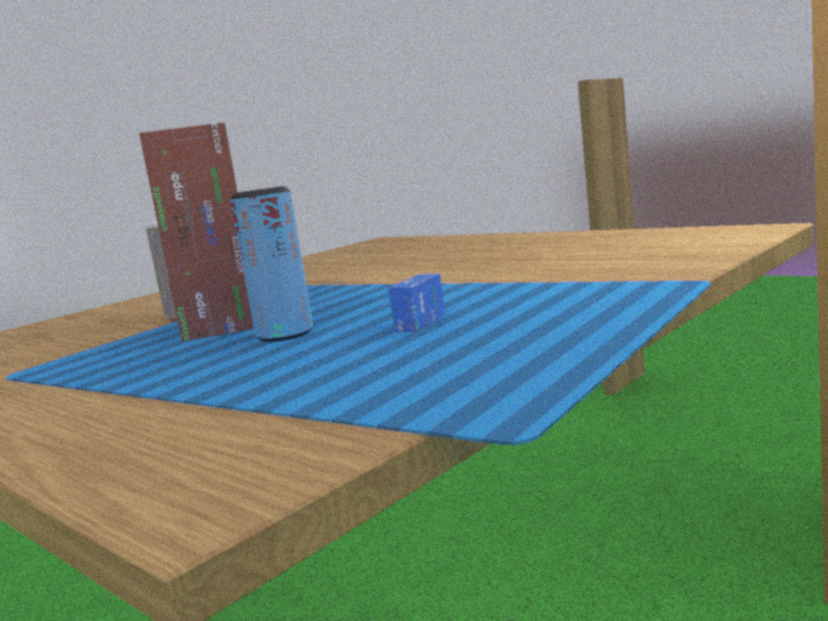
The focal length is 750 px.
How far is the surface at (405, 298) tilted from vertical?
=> 0 deg
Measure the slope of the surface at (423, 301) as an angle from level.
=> 90 deg
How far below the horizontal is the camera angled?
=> 12 deg
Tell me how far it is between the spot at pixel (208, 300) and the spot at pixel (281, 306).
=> 10 cm
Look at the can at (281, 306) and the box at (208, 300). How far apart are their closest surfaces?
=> 3 cm
